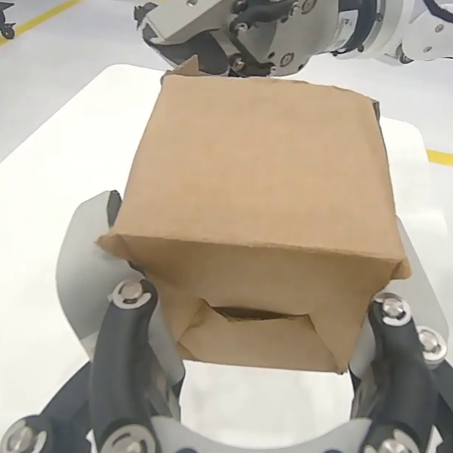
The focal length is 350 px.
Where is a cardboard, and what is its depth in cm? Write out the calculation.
Pixel: (259, 220)
Edges: (123, 201), (402, 245)
Apparent size = sqrt((402 - 123)**2 + (245 - 201)**2) = 282 px
True size ~ 7.2 cm
Distance from the camera = focal length * true size / apparent size = 350 * 7.2 / 282 = 8.9 cm
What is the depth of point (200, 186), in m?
0.092
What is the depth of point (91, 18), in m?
2.390
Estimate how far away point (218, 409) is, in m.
0.280
